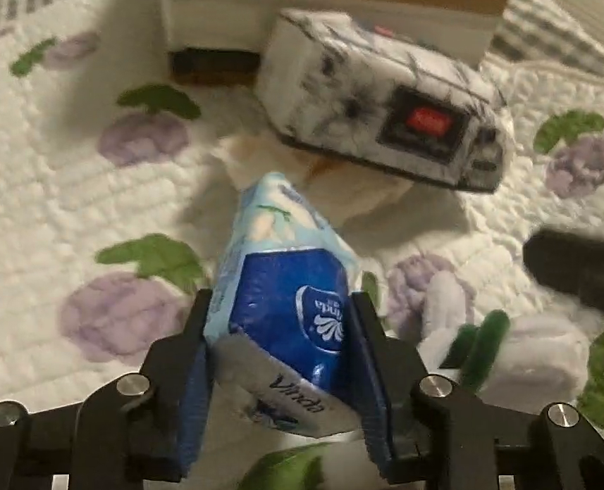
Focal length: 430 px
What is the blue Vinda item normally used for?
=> It holds tissues for wiping hands, faces or small spills.
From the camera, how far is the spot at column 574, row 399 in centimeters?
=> 13.7 centimetres
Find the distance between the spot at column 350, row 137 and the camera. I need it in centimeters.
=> 16.6 centimetres
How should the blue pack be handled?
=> Gently, without squeezing too hard.
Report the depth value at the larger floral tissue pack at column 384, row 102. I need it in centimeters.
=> 15.9 centimetres
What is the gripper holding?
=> A blue Vinda tissue pack.
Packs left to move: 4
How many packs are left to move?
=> There are 4 packs left to move.
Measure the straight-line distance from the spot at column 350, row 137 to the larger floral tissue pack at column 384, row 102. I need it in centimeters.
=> 1.9 centimetres
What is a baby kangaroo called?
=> A joey.
